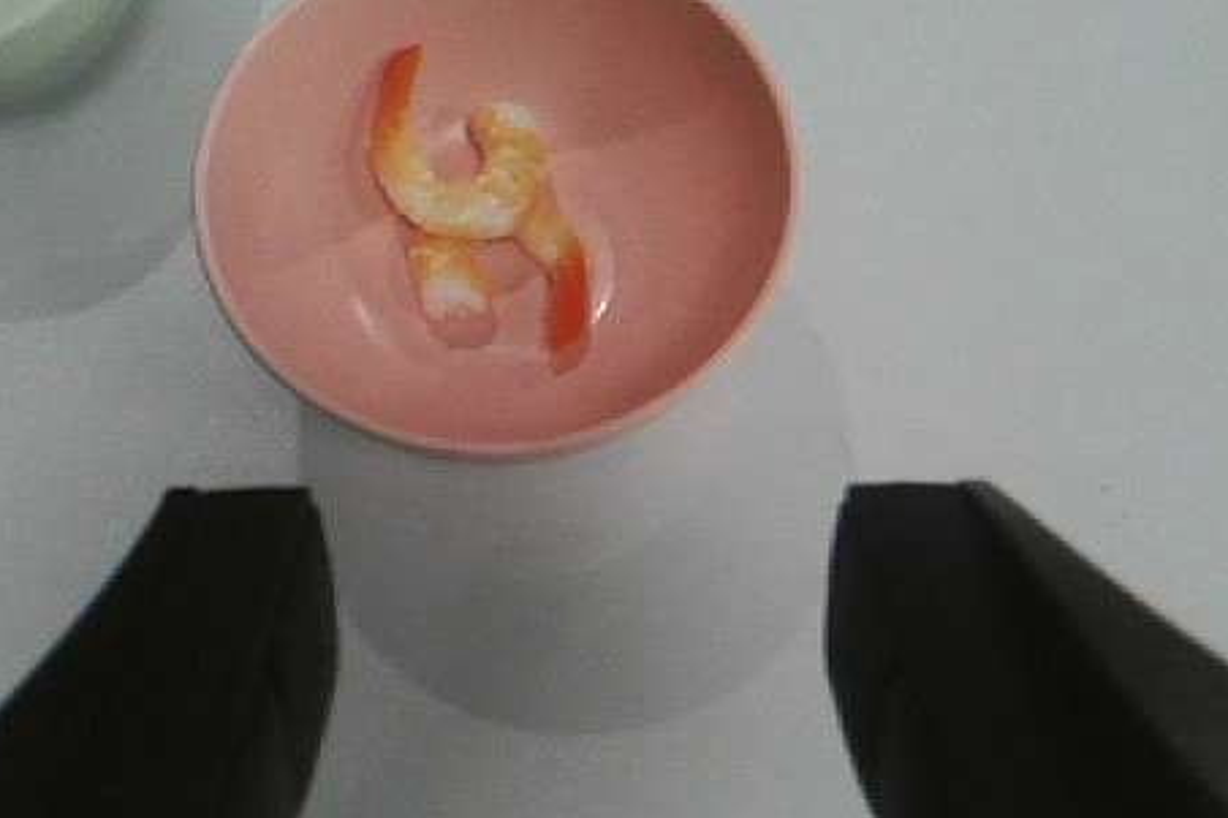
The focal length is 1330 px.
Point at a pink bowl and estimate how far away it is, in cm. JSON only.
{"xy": [656, 101], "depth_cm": 33.8}
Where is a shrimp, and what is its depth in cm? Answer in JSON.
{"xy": [482, 205], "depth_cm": 33.6}
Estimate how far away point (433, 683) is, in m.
0.31
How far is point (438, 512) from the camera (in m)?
0.32
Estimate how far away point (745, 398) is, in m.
0.34
